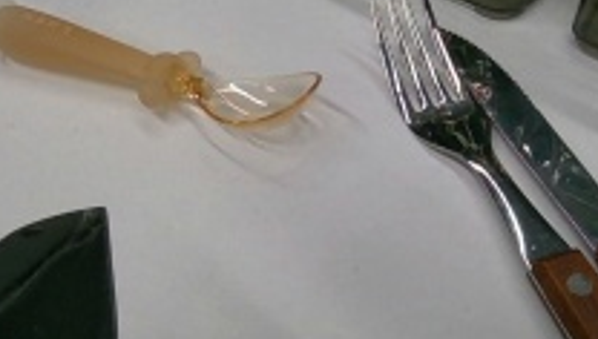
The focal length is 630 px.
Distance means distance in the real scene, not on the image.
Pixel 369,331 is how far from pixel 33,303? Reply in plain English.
In the real scene, pixel 33,303 and pixel 369,331 are separated by 9.3cm, point to point.

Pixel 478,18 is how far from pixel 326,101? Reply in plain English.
In the real scene, pixel 326,101 and pixel 478,18 are separated by 7.0cm, point to point.

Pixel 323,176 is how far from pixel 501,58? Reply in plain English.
In the real scene, pixel 501,58 and pixel 323,176 are separated by 7.9cm, point to point.

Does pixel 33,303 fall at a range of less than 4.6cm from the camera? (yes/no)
no

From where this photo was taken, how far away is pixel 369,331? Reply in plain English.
The distance between the lens and pixel 369,331 is 14.4cm.

